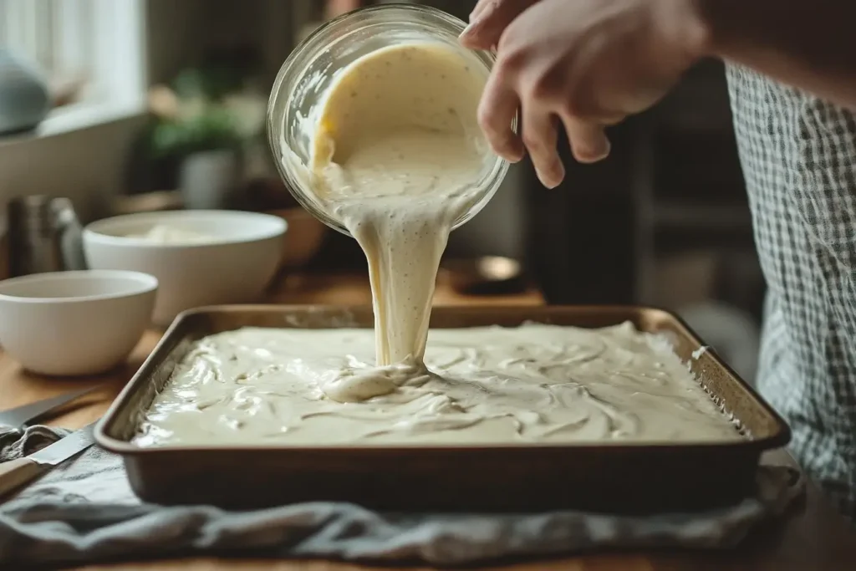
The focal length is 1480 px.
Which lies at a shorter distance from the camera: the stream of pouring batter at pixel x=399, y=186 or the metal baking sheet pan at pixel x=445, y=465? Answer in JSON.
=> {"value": "metal baking sheet pan"}
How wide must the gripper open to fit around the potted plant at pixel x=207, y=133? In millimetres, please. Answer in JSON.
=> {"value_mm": 146}
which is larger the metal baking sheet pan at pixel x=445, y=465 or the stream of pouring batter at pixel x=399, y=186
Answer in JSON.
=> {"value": "metal baking sheet pan"}
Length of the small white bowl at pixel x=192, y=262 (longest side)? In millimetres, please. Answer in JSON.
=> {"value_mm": 153}
